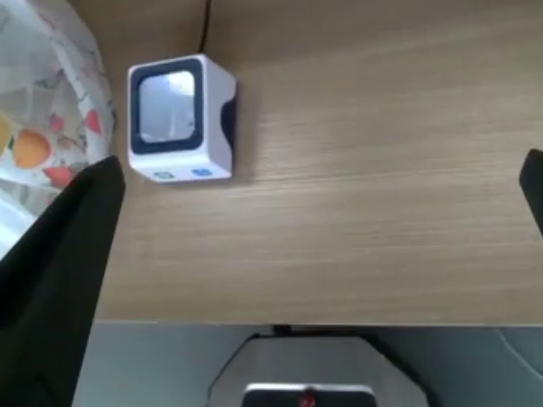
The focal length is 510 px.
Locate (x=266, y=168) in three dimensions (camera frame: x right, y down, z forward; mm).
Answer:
(-4, -36, 519)

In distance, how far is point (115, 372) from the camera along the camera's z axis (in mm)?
1415

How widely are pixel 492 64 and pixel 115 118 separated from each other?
41.8 cm

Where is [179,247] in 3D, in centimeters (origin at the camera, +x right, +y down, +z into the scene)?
(-9.7, 4.7, 54.0)

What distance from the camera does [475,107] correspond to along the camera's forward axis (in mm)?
449

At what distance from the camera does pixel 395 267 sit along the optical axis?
0.450 meters

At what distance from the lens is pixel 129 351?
4.619 ft

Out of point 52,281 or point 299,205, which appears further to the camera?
point 299,205

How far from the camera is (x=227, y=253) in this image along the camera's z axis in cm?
51.6

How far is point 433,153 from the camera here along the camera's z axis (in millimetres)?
457

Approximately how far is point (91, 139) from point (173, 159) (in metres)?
0.118

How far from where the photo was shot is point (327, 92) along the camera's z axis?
1.670ft

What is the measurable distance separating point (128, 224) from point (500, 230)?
0.382 meters

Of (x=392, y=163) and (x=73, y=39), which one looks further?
(x=73, y=39)

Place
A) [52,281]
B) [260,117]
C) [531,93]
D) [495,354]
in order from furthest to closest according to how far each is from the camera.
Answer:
[495,354]
[260,117]
[531,93]
[52,281]

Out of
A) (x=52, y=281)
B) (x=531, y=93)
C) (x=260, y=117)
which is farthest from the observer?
(x=260, y=117)

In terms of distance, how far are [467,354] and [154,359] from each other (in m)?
0.796

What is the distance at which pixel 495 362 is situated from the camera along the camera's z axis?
1.090m

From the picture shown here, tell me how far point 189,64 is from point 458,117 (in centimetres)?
26.0

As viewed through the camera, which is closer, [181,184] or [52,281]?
[52,281]

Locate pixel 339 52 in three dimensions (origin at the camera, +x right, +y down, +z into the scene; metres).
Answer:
(0.070, -0.154, 0.512)

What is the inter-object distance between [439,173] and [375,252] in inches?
3.59

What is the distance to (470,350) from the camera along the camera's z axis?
1112 millimetres
